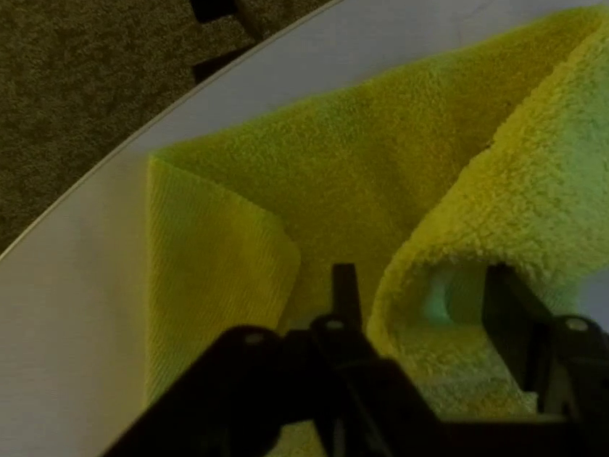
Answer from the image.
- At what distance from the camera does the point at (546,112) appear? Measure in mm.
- It's roughly 170 mm from the lens.
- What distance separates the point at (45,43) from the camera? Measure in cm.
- 103.2 cm from the camera.
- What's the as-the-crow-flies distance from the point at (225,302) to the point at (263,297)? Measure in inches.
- Just about 0.7 in.
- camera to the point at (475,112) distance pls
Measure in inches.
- Estimated at 8.3 in.
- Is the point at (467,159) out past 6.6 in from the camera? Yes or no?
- Yes.
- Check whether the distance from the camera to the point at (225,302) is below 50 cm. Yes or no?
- Yes.
